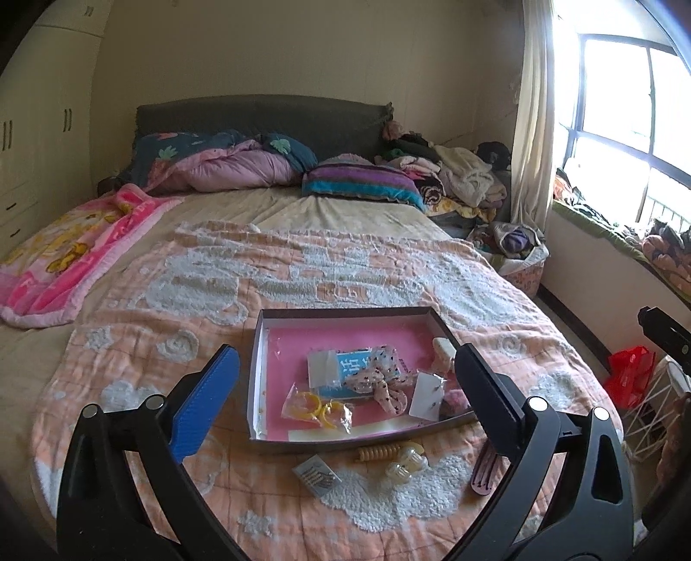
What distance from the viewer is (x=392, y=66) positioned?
176.7 cm

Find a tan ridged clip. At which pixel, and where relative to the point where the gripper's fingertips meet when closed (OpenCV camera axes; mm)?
(376, 453), offset (35, 162, 113)

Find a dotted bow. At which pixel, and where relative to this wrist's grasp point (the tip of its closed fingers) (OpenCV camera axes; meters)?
[385, 380], offset (0.053, 0.104, 0.198)

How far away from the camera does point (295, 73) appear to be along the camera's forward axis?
1.700 m

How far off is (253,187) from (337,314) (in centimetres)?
104.9

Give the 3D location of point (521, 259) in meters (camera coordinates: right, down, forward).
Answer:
(1.068, -0.095, 1.354)

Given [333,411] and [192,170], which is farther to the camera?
[192,170]

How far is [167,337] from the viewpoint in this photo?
1.142 feet

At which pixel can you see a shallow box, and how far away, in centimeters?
(264, 367), 34.5 centimeters

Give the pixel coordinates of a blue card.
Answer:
[346, 371]

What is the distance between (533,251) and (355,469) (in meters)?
1.628

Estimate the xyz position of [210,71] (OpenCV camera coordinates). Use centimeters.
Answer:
(-112.3, -169.3, 151.7)

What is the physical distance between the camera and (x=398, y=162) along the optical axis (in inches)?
63.53

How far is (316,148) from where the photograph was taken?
1857mm

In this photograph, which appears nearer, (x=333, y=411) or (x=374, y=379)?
(x=333, y=411)

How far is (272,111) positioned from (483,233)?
1761 millimetres

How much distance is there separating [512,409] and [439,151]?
214.7 cm

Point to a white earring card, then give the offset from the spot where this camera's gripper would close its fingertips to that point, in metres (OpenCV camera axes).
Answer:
(428,395), offset (0.108, 0.122, 0.178)

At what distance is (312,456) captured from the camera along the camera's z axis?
242mm

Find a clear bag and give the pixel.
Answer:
(315, 408)

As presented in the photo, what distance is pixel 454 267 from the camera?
2.336 ft

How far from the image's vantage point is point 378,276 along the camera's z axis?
1.976 ft

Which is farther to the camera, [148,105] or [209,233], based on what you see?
[148,105]
